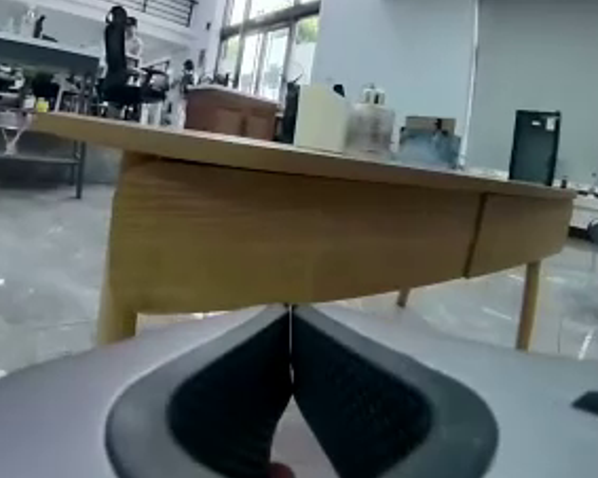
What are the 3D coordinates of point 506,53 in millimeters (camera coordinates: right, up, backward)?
(2386, 1931, -2813)

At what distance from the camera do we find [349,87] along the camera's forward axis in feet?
13.284

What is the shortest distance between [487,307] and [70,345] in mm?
1224

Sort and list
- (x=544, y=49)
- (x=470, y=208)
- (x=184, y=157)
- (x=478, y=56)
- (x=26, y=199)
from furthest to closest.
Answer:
(x=478, y=56), (x=544, y=49), (x=26, y=199), (x=470, y=208), (x=184, y=157)

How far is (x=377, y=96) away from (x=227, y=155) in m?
0.306

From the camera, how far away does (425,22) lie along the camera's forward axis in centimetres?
317.7

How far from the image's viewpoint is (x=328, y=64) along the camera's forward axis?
4.217m

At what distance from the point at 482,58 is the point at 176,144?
159.53 inches

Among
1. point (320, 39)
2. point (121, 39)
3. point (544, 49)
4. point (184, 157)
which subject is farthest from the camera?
point (320, 39)

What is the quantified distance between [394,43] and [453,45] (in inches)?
31.23

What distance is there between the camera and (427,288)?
1216 millimetres

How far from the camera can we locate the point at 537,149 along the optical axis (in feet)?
7.548

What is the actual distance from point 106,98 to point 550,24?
15.135 feet

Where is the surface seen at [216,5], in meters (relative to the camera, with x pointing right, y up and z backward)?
(-1.860, 5.085, -5.653)

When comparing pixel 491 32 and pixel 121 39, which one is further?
pixel 491 32

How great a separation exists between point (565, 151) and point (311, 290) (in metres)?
3.735

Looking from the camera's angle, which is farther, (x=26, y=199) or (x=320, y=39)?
(x=320, y=39)

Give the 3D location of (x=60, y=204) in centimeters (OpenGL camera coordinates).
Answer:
(-116.0, 11.1, -134.1)

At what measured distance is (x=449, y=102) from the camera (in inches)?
128.29

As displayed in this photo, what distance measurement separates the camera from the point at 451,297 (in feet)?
3.795

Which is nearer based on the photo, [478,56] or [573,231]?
[573,231]

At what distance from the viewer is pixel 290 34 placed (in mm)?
4917

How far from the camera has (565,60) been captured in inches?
96.37
